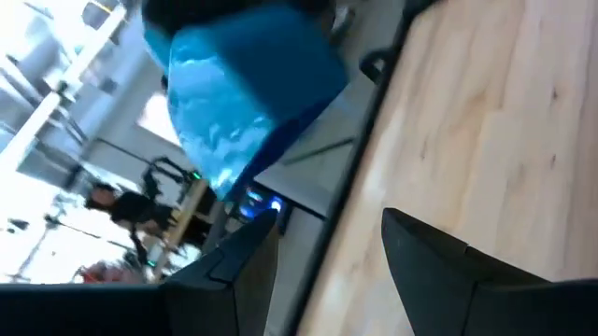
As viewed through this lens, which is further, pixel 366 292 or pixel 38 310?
pixel 366 292

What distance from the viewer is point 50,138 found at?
3.322 meters

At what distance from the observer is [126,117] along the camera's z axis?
11.949 feet

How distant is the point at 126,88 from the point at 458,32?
405.5 centimetres

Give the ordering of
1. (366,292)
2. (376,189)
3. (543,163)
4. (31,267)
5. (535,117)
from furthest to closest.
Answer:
1. (31,267)
2. (376,189)
3. (366,292)
4. (535,117)
5. (543,163)

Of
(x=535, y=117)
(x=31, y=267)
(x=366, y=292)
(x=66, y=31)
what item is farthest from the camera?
(x=66, y=31)

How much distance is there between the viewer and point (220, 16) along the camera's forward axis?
0.293 ft

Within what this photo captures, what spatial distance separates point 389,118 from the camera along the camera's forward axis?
55.2 cm

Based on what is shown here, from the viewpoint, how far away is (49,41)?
3.332 metres

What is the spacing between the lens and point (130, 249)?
3.012m

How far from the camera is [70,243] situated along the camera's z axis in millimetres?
3206

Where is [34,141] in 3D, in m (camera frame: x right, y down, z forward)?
(-2.912, -0.317, 3.254)

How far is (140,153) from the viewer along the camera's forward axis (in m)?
3.660

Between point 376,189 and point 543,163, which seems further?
point 376,189

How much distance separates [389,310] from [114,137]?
4005 millimetres

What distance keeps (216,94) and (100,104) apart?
4.249m

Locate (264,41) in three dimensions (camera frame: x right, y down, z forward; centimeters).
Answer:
(-1.1, -3.8, 8.8)

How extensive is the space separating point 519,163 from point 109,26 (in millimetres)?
4483

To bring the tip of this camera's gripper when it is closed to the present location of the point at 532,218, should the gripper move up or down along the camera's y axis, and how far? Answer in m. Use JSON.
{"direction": "down", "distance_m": 0.024}

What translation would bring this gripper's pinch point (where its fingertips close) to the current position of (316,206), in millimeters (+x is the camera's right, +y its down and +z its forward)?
(65, 169, 1469)

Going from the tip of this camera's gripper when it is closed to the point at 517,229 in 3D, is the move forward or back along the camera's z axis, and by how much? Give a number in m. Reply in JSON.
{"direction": "forward", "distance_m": 0.162}

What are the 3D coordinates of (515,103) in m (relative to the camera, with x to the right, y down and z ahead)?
(0.241, -0.076, 0.338)

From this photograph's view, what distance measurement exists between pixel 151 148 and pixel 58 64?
1336 mm

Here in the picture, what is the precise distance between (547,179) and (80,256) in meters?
4.040

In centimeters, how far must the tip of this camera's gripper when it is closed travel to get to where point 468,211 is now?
27.3

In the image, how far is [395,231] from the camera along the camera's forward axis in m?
0.093

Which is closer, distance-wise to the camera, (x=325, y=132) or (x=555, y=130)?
(x=555, y=130)
